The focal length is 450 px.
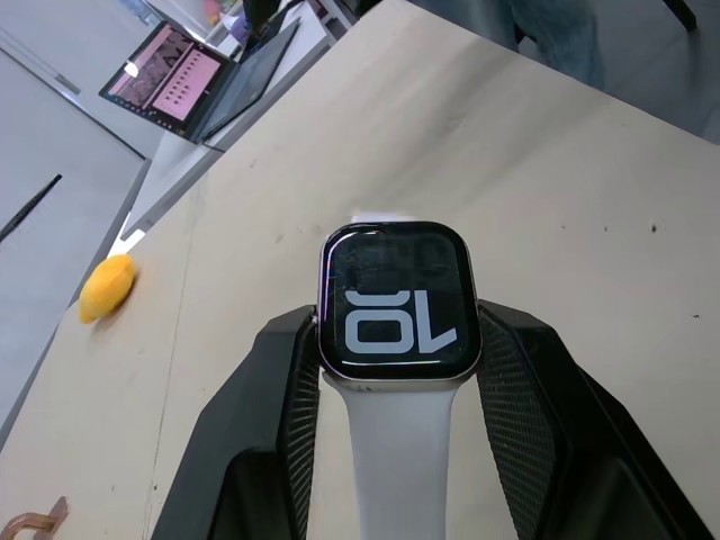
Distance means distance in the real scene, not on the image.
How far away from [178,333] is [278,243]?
0.148 m

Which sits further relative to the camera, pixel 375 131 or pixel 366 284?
pixel 375 131

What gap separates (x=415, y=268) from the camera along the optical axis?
0.095m

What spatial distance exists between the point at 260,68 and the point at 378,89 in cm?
60.5

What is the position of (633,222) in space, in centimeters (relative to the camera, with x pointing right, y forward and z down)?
(12.2, 19.1, -2.0)

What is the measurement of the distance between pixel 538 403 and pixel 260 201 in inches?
18.77

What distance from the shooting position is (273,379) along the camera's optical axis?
6.9 cm

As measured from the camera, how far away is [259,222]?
18.74 inches

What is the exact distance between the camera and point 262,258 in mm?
419

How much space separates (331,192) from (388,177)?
0.226ft

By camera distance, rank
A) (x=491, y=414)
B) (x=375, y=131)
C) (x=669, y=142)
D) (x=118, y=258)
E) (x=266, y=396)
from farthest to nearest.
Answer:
1. (x=118, y=258)
2. (x=375, y=131)
3. (x=669, y=142)
4. (x=491, y=414)
5. (x=266, y=396)

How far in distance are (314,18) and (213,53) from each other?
0.274 meters

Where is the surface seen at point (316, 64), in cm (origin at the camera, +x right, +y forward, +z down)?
(-6.7, 73.3, -34.0)

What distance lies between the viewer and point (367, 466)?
3.62 inches

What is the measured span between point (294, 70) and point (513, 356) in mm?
890

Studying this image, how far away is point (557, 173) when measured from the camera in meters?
0.237

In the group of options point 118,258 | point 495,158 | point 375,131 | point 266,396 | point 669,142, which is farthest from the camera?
point 118,258

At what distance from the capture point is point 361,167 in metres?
0.391

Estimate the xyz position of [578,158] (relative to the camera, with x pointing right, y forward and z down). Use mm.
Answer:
(119, 233, -59)

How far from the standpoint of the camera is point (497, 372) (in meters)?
0.083

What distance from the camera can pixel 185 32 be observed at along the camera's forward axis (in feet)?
3.397

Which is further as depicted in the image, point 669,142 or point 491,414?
point 669,142

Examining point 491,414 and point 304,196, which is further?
point 304,196
